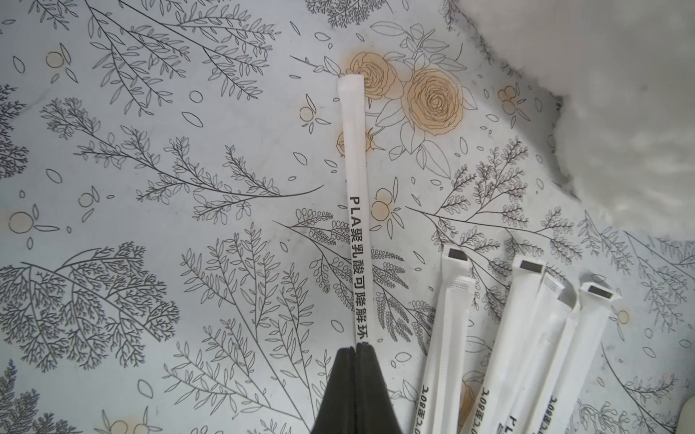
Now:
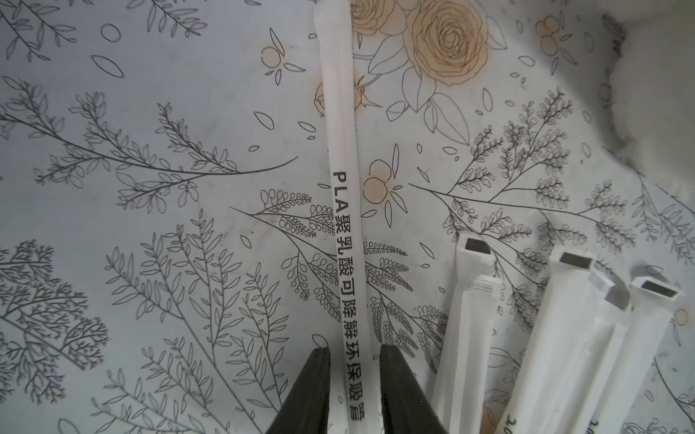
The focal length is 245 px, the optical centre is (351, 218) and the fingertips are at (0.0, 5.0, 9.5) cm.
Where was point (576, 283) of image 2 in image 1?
[532, 283]
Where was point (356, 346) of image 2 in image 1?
[365, 328]
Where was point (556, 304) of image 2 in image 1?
[517, 300]
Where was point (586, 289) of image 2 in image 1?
[542, 290]
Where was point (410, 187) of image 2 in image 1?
[406, 209]
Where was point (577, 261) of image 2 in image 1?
[532, 267]
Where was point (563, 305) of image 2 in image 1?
[522, 301]
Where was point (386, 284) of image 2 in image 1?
[387, 282]
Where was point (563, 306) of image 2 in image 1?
[522, 302]
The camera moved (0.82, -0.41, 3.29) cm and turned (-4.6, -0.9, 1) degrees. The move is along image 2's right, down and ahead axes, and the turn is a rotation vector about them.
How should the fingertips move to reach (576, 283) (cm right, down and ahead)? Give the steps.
Match in image 1: (532, 283)
Lens distortion: small
Without the rotation = (532, 283) rotated by (4.6, 0.9, -1) degrees = (536, 260)
Parallax in x = 536 − 576 = -40 px
Pixels from centre = 536 − 351 = 185 px
Depth = (focal length × move right − pixels from centre × move ahead) / parallax = (245 × 0.82 − 185 × 3.29) / (-40) = (200.9 − 608.65) / (-40) = -407.75 / (-40) = 10.2 cm
Right of the camera ≈ 9.4 cm
Down from the camera ≈ 2.5 cm
From the fingertips = (right, down, depth) − fingertips = (9.4, 2.5, 10.2) − (0.0, 5.0, 9.5) = (9.4, -2.5, 0.7) cm
Between the fingers? no
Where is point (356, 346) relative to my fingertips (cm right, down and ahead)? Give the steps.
Match in image 1: (365, 328)
Lens distortion: small
Without the rotation = (365, 328) rotated by (4.6, 0.9, -1) degrees = (370, 305)
Parallax in y = 305 − 346 = -41 px
Pixels from centre = 305 − 218 = 87 px
Depth = (focal length × move down − pixels from centre × move ahead) / parallax = (245 × (-0.41) − 87 × 3.29) / (-41) = (-100.45 − 286.23) / (-41) = -386.68 / (-41) = 9.4 cm
Right of the camera ≈ 0.2 cm
Down from the camera ≈ 4.6 cm
From the fingertips = (right, down, depth) − fingertips = (0.2, 4.6, 9.4) − (0.0, 5.0, 9.5) = (0.2, -0.4, -0.1) cm
Between the fingers? yes
